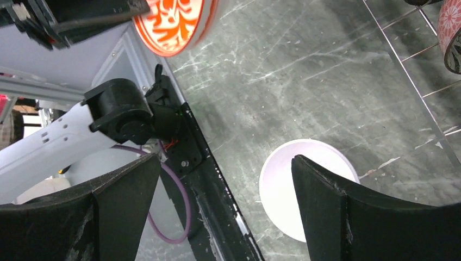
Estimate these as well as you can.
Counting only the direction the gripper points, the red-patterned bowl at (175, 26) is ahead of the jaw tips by 12.1 cm.
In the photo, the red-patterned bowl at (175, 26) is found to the left of the gripper.
